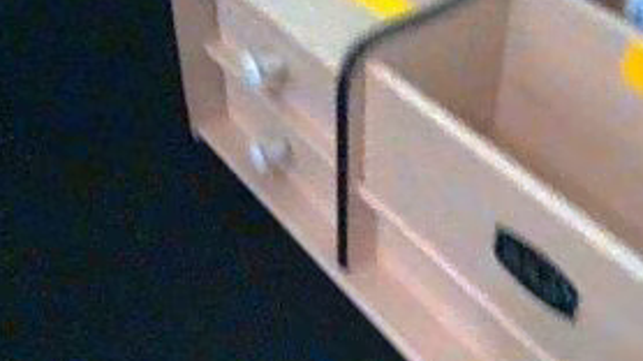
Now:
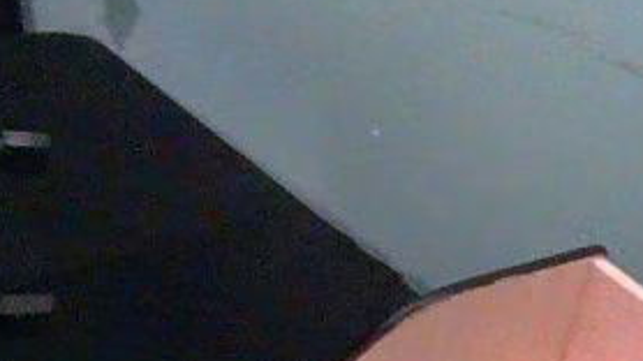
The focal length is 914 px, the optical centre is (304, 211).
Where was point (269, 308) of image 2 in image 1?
out of view
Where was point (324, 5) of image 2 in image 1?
out of view
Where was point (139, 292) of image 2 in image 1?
out of view
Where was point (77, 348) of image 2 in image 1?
out of view
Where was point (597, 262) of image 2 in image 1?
out of view
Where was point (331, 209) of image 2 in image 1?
out of view
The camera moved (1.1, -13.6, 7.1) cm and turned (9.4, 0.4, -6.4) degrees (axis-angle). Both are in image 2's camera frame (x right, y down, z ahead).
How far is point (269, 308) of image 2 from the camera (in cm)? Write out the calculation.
Same point in image 1: out of view, so can't triangulate
Depth by eye ~ 51.5 cm
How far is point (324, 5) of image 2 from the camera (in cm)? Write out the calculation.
Same point in image 1: out of view, so can't triangulate
Depth by eye ~ 54.9 cm
